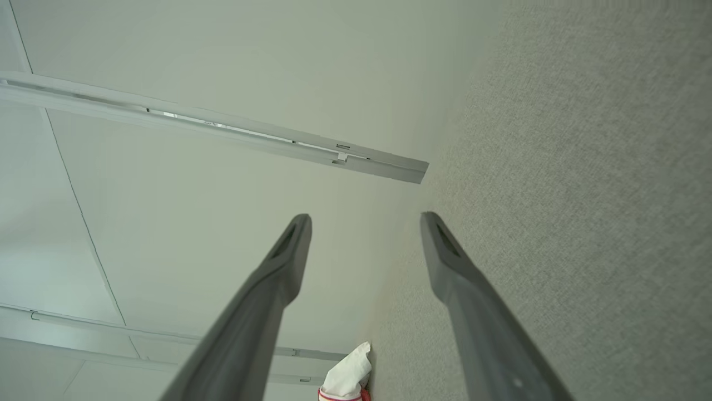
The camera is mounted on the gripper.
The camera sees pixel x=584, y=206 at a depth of sixteen centimetres.
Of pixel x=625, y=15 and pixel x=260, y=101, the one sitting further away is pixel x=260, y=101.
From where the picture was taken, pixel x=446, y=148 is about thirty-eight centimetres away.
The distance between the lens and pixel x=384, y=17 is fifty-seven centimetres.
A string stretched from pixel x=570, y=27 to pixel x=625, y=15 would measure four centimetres.
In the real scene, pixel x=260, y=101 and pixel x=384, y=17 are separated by thirty-four centimetres, point to point.
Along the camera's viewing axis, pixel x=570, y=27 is nineteen centimetres out.
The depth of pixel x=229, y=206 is eighty-five centimetres.
